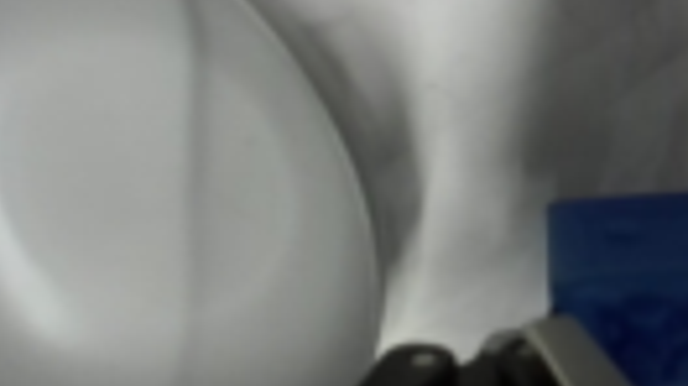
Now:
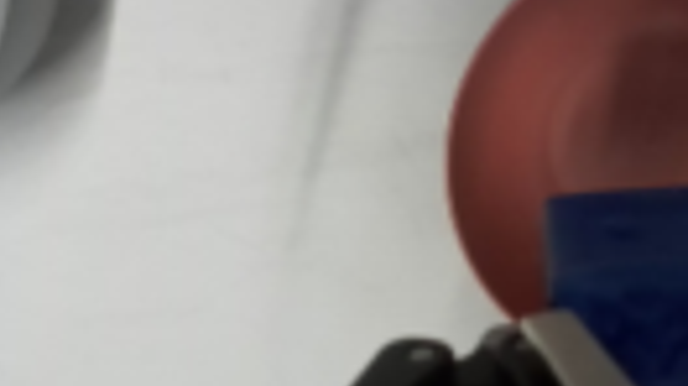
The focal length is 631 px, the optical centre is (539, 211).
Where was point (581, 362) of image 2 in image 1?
on the gripper
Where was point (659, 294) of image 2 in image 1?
moved
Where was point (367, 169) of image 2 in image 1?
out of view
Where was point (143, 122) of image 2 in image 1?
out of view
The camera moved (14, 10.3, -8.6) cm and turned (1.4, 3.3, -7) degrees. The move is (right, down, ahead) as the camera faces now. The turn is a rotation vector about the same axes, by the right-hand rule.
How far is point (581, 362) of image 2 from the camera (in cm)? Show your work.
In image 1: it moves with the camera, so can't triangulate
Depth by eye ≈ 9.9 cm
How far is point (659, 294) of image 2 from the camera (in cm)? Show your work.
In image 1: it moved, so can't triangulate
Depth by eye ≈ 12.0 cm
